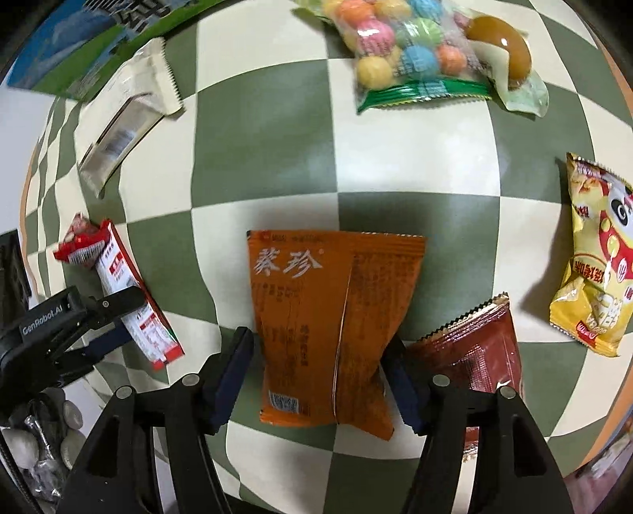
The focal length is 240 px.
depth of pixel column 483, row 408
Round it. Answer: about 2 in
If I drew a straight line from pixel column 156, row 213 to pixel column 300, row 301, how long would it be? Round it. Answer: about 5 in
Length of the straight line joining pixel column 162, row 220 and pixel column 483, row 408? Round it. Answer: about 7 in
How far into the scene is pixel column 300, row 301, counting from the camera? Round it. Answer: about 4 in
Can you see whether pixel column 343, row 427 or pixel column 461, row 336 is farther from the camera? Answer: pixel column 343, row 427
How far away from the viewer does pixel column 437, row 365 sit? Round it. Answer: about 4 in
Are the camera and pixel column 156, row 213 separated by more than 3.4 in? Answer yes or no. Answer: yes
